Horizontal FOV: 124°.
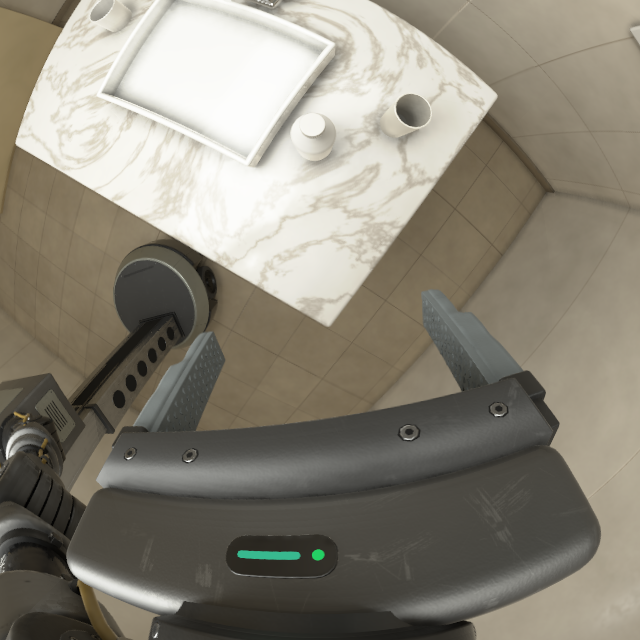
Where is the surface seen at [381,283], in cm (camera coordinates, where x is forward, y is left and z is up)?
(147.2, -31.2, 18.5)

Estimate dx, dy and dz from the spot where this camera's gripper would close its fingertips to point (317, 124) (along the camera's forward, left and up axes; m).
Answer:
(0.153, 0.002, 0.241)

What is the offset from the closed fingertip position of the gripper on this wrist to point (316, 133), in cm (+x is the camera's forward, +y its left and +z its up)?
(15.8, 0.3, 23.1)

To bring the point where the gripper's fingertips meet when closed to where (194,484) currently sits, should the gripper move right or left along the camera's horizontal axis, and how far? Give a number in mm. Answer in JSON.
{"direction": "left", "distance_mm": 26}

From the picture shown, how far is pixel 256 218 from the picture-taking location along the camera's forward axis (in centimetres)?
54.7

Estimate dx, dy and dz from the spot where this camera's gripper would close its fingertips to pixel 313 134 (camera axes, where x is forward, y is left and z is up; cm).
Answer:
(15.8, 0.7, 23.0)

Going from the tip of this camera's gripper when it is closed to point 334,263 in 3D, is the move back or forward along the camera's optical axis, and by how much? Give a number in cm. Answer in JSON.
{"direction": "forward", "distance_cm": 43.7}

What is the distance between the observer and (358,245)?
573mm

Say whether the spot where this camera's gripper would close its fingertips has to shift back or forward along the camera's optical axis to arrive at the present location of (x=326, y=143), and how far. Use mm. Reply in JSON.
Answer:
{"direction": "forward", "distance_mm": 209}

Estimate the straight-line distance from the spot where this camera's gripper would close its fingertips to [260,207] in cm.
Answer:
45.9

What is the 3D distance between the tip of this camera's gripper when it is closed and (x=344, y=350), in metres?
1.511

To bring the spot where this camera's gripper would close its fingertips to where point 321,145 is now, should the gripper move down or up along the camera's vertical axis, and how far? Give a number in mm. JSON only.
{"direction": "up", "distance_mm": 246}

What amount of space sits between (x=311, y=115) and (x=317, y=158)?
15.1 cm

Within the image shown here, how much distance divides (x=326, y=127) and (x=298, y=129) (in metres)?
0.038

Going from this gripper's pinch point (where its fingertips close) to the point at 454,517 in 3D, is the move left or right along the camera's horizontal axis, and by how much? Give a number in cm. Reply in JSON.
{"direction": "right", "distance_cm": 2.3}

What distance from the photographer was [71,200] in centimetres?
120.6

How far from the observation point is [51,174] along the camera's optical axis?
1.114 meters

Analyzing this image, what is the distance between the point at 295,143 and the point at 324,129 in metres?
0.067

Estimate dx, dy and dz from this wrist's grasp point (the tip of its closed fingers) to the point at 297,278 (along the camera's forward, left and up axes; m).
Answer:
(0.451, 0.045, 0.090)

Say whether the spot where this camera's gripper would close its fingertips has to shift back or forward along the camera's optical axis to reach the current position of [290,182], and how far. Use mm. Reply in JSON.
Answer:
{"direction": "forward", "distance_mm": 364}
